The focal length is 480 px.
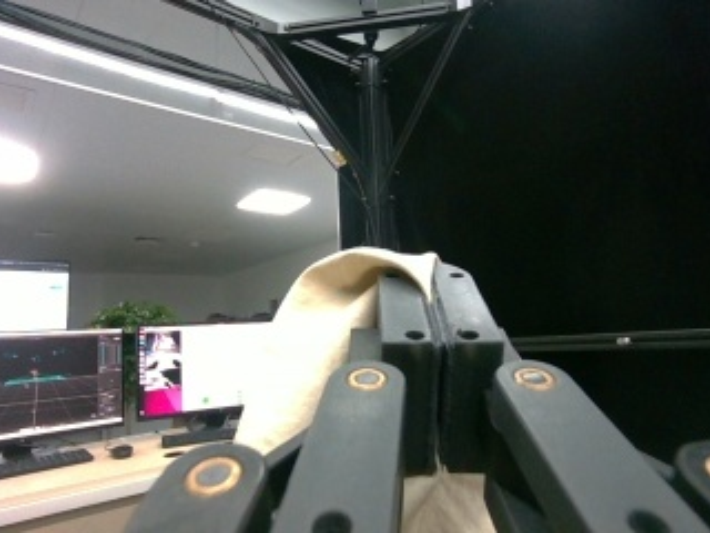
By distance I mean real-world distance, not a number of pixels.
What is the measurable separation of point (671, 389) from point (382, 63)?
1326 mm

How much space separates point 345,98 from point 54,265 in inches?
161.33

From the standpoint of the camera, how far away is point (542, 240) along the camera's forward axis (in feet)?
4.03

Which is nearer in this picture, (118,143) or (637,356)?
(637,356)

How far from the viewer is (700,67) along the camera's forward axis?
3.095 feet

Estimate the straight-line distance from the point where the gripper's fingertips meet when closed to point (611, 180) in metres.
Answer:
1.16

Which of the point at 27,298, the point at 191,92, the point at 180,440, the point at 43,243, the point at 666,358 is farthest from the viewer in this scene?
the point at 43,243

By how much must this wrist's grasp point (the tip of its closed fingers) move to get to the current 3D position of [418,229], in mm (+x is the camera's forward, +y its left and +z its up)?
(1462, -194, 128)

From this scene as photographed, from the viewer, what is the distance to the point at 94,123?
132.71 inches

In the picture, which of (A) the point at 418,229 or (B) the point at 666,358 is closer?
(B) the point at 666,358

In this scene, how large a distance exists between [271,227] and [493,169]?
457.3cm

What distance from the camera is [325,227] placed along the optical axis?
5864 mm

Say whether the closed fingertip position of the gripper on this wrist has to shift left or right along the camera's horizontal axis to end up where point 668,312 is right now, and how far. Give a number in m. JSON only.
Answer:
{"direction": "right", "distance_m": 0.667}

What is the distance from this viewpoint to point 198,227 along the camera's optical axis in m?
5.49

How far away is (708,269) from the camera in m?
0.95

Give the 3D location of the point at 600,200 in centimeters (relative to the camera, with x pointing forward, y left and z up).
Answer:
(111.1, -58.4, 15.6)

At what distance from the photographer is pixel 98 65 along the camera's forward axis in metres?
2.00

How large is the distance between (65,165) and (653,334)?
4249 mm

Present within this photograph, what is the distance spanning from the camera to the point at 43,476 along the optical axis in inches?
57.66

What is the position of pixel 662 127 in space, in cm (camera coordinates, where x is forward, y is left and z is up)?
(100.1, -66.6, 30.1)

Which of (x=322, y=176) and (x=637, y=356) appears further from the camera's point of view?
(x=322, y=176)

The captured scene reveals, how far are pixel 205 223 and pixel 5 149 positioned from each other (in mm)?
2027

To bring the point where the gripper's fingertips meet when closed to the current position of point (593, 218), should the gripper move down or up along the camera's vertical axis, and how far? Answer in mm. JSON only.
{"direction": "up", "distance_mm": 123}

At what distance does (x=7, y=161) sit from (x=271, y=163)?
1.89 m

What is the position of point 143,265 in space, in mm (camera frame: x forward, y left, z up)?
(6428, 2759, 16)

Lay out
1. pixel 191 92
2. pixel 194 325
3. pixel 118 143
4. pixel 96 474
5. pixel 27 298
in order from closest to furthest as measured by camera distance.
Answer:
pixel 96 474 → pixel 194 325 → pixel 191 92 → pixel 118 143 → pixel 27 298

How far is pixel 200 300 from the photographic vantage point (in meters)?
6.86
